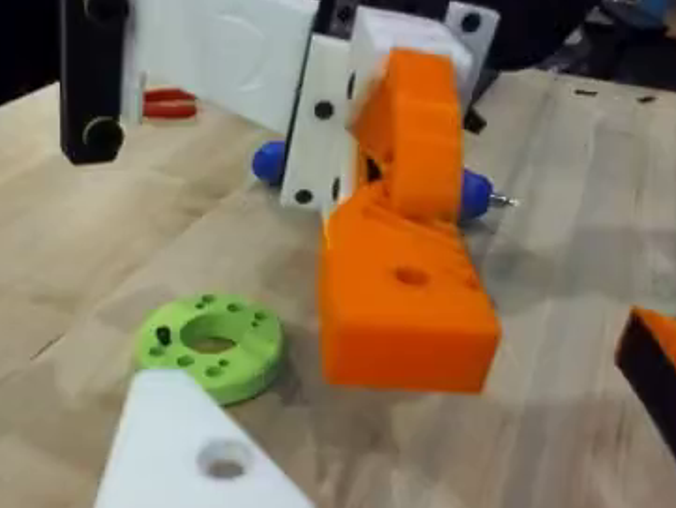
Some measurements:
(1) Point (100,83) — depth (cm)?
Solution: 33.9 cm.
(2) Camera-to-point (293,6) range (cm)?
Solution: 28.6 cm.
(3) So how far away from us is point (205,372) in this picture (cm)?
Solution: 37.8 cm.
